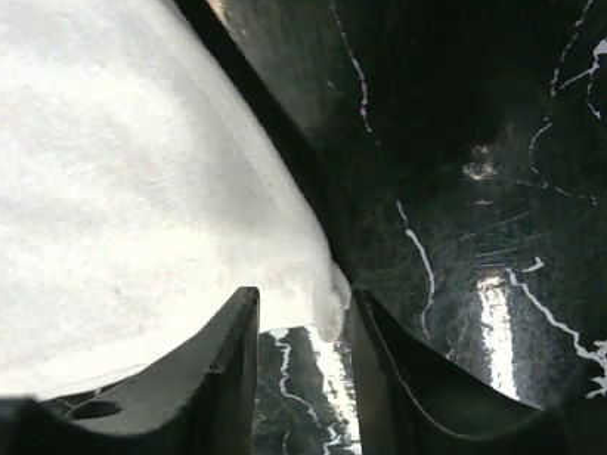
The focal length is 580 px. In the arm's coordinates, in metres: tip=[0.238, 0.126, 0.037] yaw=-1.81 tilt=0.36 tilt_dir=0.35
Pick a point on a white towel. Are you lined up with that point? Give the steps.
White towel: pixel (59, 188)
Going straight down, the gripper lands at: (322, 245)
Offset right in the picture ≈ -0.081 m
Offset up in the picture ≈ 0.012 m
Picture right, in the arm's axes = (cos(yaw), sin(yaw)) = (cos(-1.81), sin(-1.81)) = (-0.237, -0.972)
Picture up, in the arm's axes = (-sin(yaw), cos(yaw)) = (0.972, -0.237)
Move = offset right × picture right + offset up × picture up = -0.081 × (-0.237, -0.972) + 0.012 × (0.972, -0.237) = (0.031, 0.076) m
Goal = tip + move = (0.238, 0.126) + (0.031, 0.076) = (0.269, 0.202) m
Length of the move = √(0.031² + 0.076²) = 0.082 m
Lined up (within 0.02 m)? 0.082 ≥ 0.02, so no
